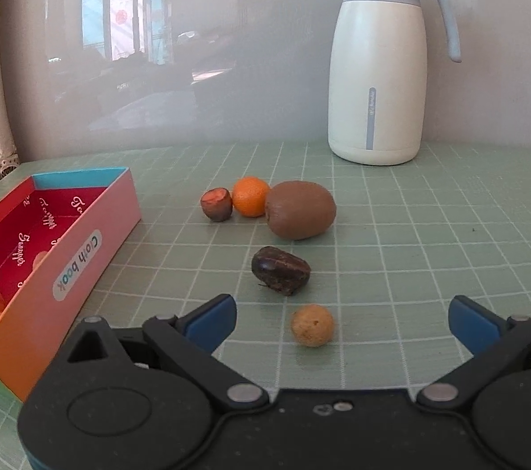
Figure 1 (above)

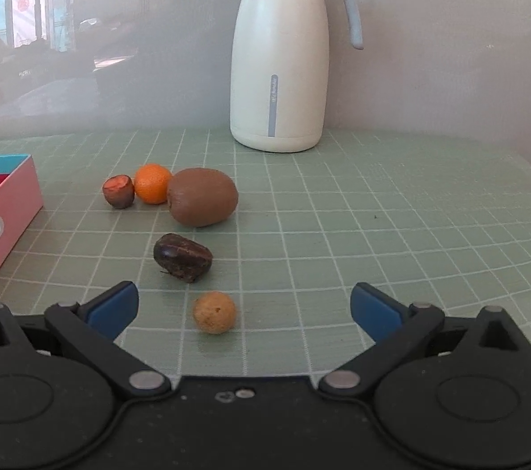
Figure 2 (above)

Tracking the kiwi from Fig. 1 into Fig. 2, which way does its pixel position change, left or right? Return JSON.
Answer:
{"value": "left"}
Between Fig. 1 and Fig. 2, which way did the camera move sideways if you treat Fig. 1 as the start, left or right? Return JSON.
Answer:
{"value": "right"}
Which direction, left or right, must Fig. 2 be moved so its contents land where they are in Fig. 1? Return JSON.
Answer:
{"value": "right"}
